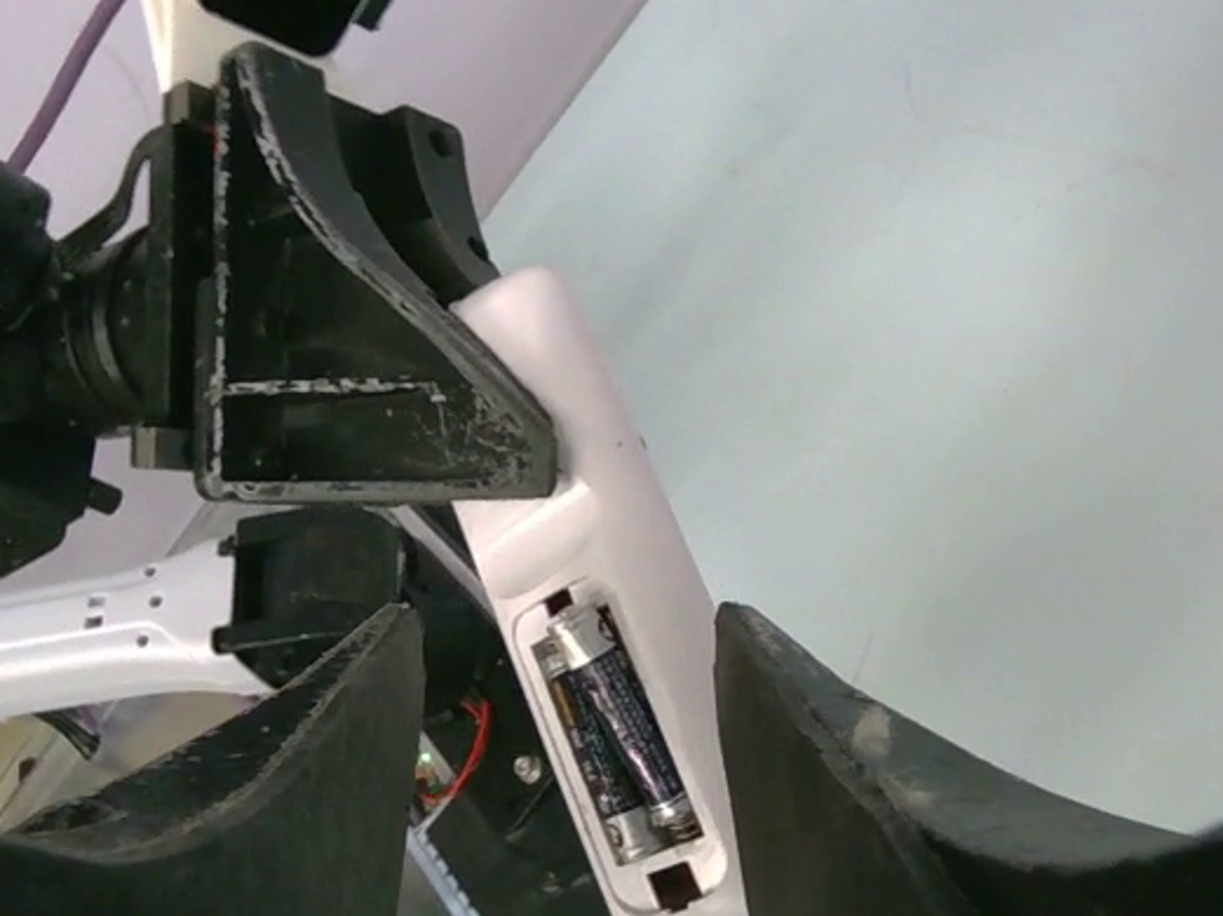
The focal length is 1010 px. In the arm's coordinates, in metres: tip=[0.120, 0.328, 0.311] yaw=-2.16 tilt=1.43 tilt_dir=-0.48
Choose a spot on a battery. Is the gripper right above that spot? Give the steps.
Battery: at (602, 677)
Where the gripper would land: (1072, 889)
Offset right in the picture ~ -0.022 m
Offset up in the picture ~ 0.009 m
Picture right, in the arm's axes = (cos(yaw), sin(yaw)) = (cos(-2.16), sin(-2.16)) = (-0.556, -0.831)
Picture up, in the arm's axes = (-sin(yaw), cos(yaw)) = (0.831, -0.556)
Move = offset right * picture right + offset up * picture up = -0.022 * (-0.556, -0.831) + 0.009 * (0.831, -0.556) = (0.020, 0.013) m
Target = tip + move = (0.120, 0.328) + (0.020, 0.013) = (0.140, 0.341) m
Distance to move = sqrt(0.020**2 + 0.013**2) = 0.024 m
Lined up (within 0.02 m)? 0.024 >= 0.02, so no
